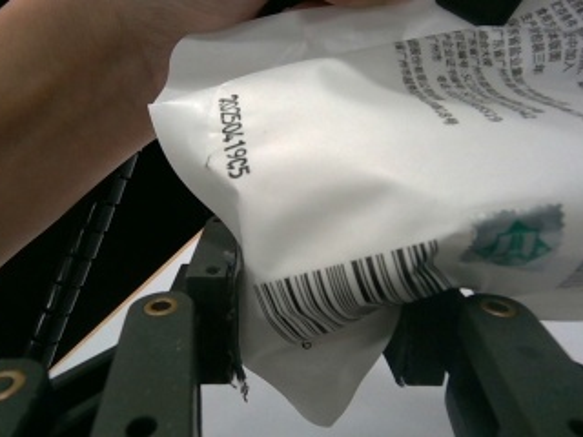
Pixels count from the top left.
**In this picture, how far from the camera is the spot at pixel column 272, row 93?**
about 8.2 centimeters

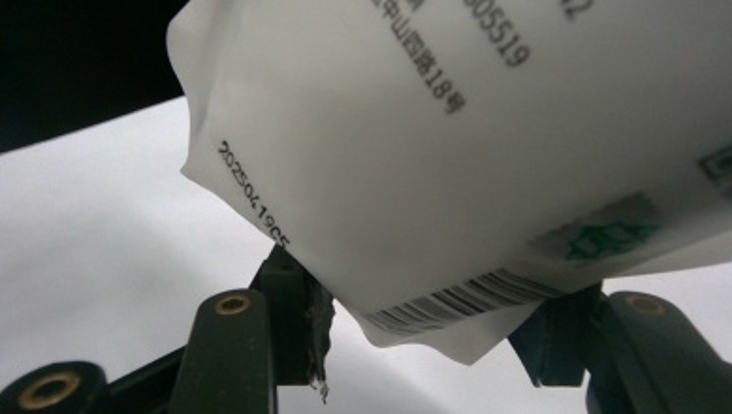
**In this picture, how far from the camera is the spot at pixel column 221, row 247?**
about 20.8 centimeters

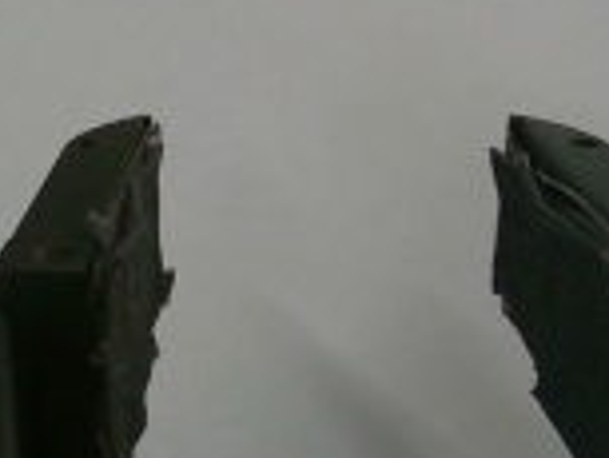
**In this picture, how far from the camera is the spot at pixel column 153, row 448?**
about 14.4 centimeters

